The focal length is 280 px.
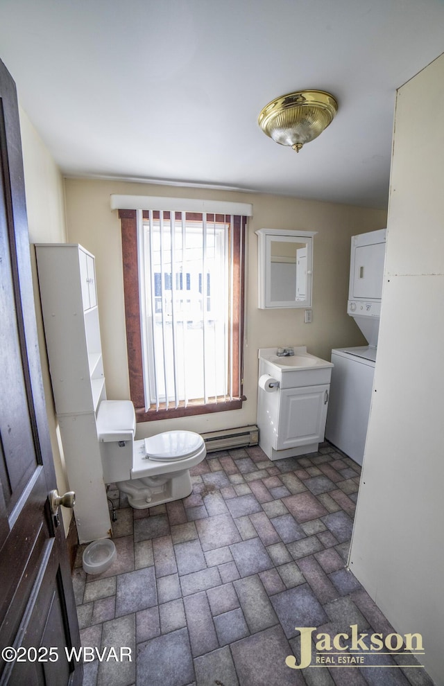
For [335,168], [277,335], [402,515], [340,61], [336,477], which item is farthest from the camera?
[277,335]

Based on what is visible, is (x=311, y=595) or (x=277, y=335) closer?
(x=311, y=595)

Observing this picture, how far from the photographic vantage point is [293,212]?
2.50m

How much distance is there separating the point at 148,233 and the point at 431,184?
1.71 metres

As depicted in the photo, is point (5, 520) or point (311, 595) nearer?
point (5, 520)

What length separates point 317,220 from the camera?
2.59 meters

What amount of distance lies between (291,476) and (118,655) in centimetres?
149

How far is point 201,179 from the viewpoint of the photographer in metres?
2.04

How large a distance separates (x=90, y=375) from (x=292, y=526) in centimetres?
153

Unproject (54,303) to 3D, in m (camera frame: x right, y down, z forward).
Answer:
(-0.82, -0.20, 1.40)

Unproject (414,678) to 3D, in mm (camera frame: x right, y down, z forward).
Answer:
(738, 1288, 1090)

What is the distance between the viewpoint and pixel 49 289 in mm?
1381

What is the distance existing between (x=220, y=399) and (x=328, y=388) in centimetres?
93

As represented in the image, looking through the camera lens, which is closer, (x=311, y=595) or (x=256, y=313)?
(x=311, y=595)

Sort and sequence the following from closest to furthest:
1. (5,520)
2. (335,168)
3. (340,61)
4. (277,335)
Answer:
(5,520) → (340,61) → (335,168) → (277,335)

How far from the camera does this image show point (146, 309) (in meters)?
2.19

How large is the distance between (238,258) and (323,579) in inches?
84.8

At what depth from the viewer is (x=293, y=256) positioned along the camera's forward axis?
8.11ft

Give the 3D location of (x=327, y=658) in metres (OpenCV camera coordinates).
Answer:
(0.43, 1.29, 1.16)

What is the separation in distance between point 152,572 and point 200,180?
2.48m

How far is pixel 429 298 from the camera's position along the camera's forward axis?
1.03m

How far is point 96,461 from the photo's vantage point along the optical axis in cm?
162

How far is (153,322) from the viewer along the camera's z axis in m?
2.19
